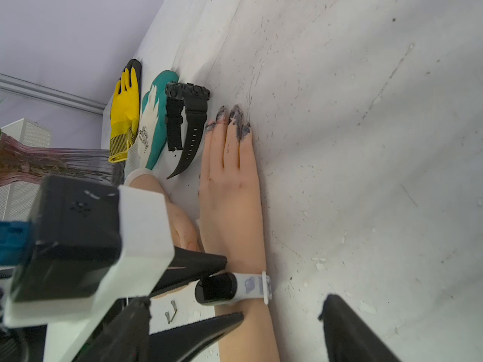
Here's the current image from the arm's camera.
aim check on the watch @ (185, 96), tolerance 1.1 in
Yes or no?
no
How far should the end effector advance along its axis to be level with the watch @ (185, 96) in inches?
roughly 10.1 in
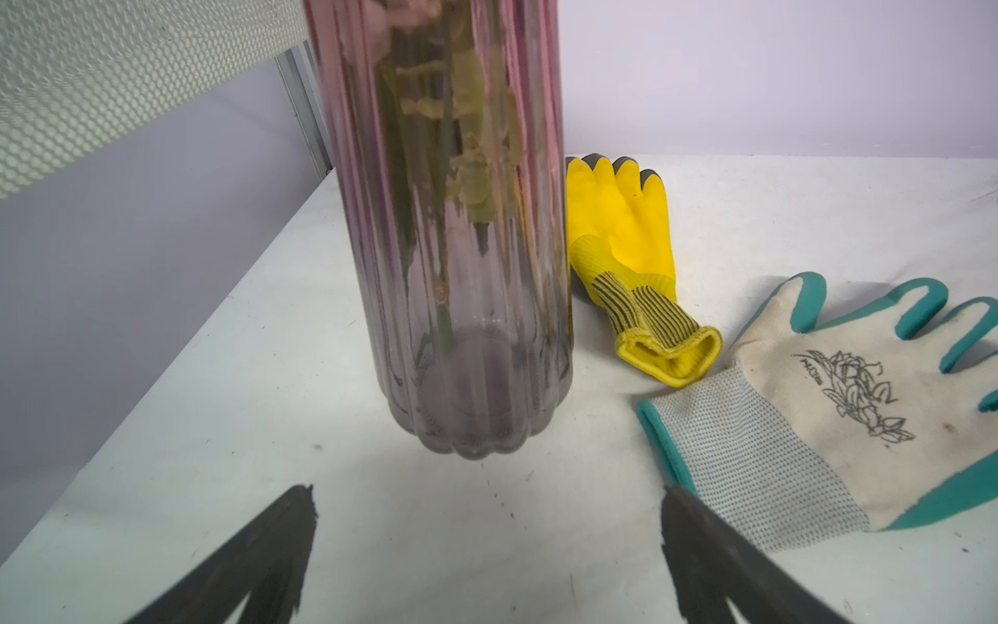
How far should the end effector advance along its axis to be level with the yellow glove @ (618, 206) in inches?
roughly 8.4 in
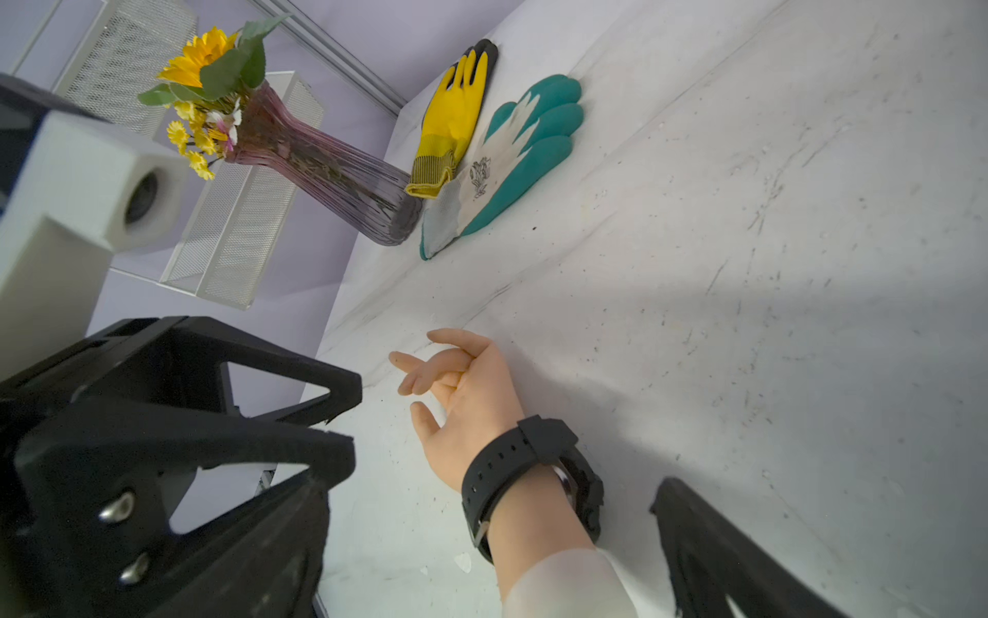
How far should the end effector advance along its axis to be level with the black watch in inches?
roughly 2.4 in
